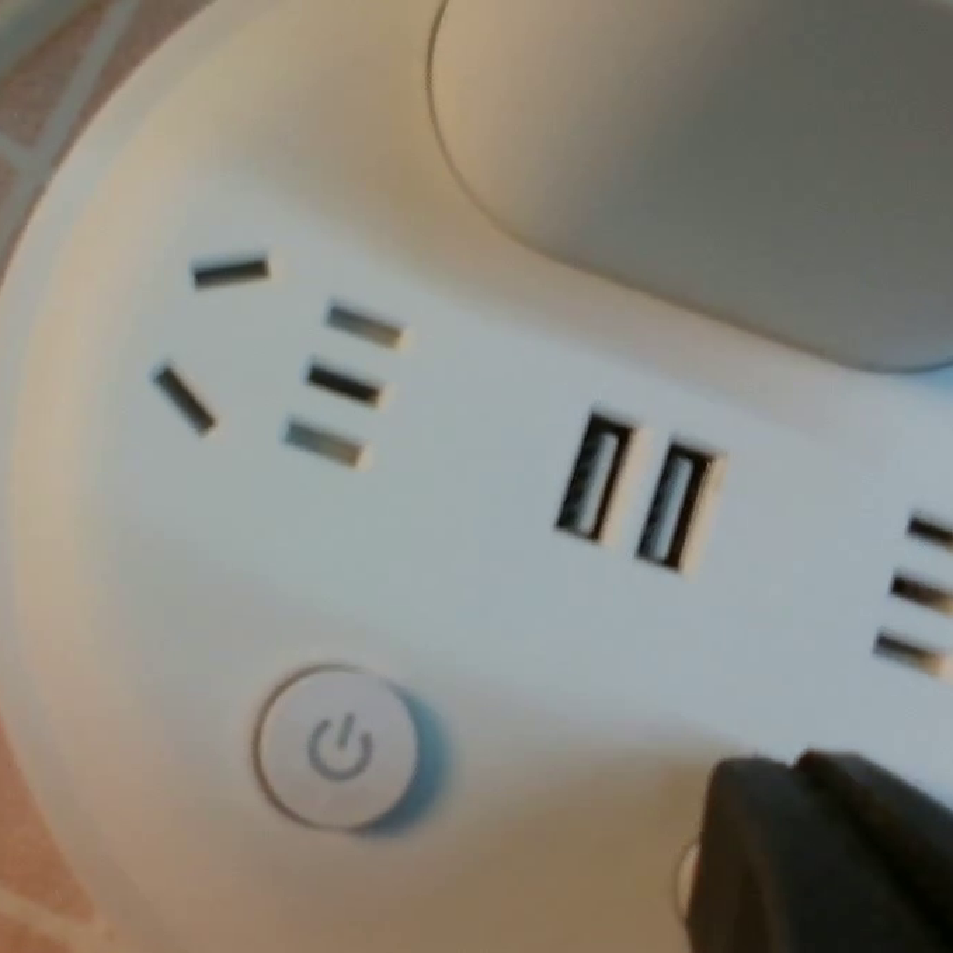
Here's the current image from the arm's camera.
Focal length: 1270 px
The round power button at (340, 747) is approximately 1.5 cm in width.
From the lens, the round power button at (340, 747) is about 11.5 cm away.
